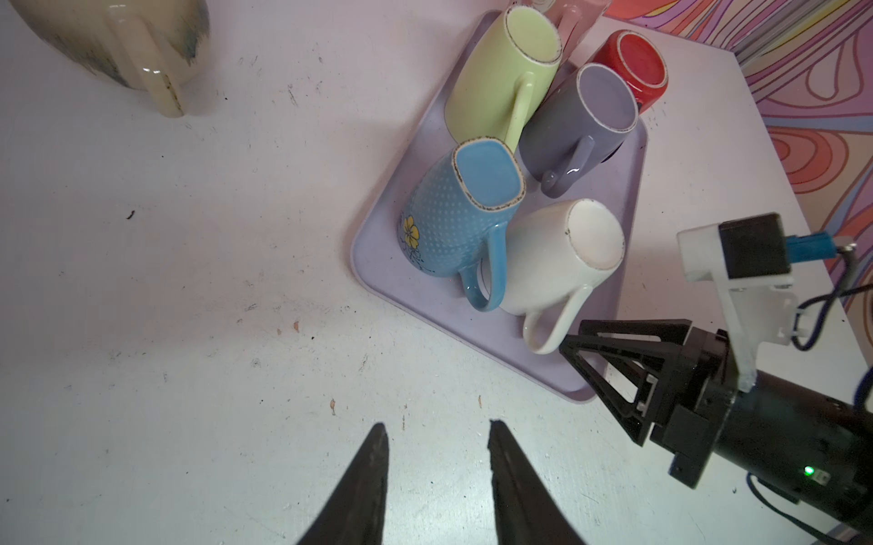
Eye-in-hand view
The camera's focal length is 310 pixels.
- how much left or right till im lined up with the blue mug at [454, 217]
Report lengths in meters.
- right: 0.012 meters
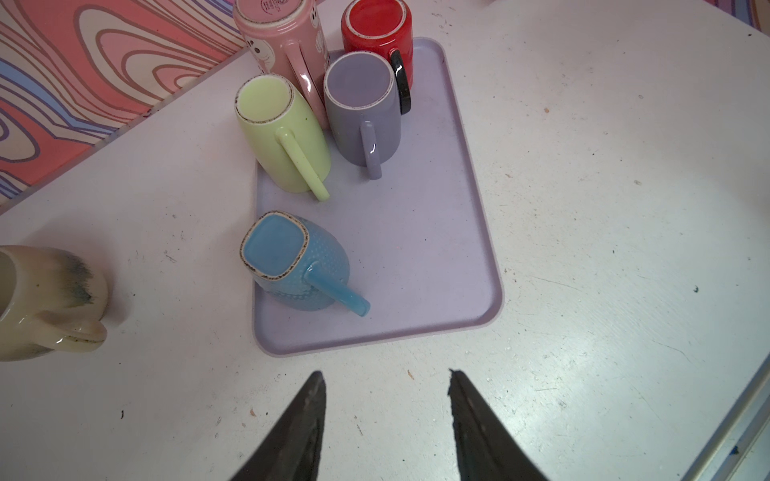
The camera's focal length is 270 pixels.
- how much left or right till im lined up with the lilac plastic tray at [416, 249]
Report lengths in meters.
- right: 0.037 meters
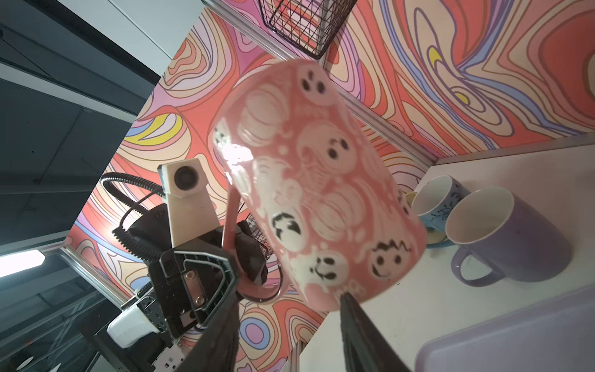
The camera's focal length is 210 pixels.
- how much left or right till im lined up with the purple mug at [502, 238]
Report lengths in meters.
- right: 0.253 meters
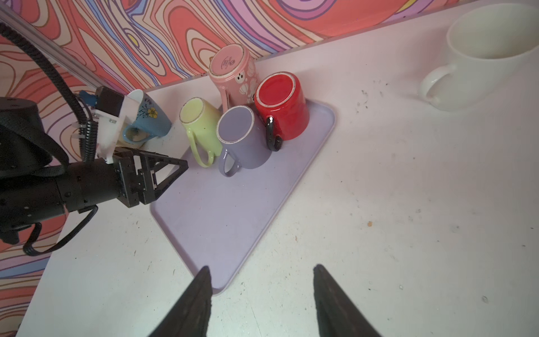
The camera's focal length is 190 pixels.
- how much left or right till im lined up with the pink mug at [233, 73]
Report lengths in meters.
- left: 0.040 meters
